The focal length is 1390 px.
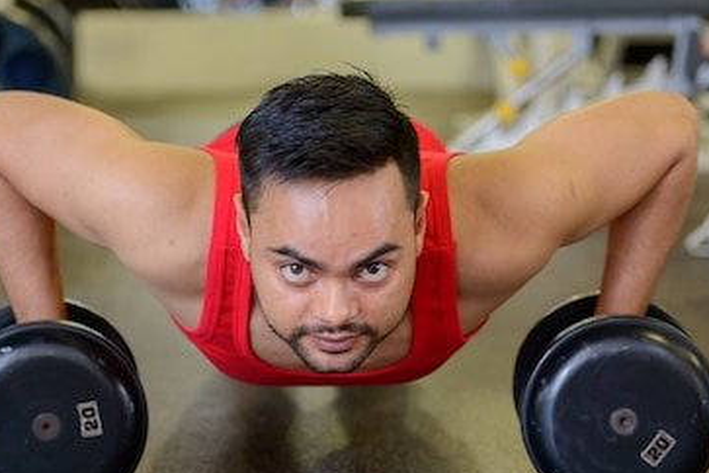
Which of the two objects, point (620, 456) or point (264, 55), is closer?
point (620, 456)

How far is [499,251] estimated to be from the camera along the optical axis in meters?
1.28

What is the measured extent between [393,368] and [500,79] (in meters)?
3.07

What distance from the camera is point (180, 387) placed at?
1.76 metres

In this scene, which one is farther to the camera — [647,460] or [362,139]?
[647,460]

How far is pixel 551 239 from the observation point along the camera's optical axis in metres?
1.29

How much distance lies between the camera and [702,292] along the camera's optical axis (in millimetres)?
2306

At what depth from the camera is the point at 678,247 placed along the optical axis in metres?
2.68

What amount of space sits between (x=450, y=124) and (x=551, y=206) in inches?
125

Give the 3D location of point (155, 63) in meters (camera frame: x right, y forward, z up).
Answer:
(-0.85, 5.95, 0.74)

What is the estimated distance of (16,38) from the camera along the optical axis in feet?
10.5

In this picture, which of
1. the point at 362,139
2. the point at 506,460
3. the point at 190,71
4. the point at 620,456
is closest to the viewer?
the point at 362,139

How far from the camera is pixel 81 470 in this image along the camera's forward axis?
4.09 feet

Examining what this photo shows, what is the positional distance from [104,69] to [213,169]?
4.73 metres

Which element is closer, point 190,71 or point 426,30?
point 426,30

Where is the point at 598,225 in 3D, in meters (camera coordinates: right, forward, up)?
(0.23, 1.32, 0.01)

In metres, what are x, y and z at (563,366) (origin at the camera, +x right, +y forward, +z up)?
(0.19, 1.25, -0.12)

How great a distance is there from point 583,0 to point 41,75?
1.26 meters

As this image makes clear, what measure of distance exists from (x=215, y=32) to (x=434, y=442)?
463cm

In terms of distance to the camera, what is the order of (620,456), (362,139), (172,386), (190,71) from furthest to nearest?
(190,71) > (172,386) > (620,456) > (362,139)

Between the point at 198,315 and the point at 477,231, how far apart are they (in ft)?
0.91

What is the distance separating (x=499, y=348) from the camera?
1.97 meters

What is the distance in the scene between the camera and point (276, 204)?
1.08 meters
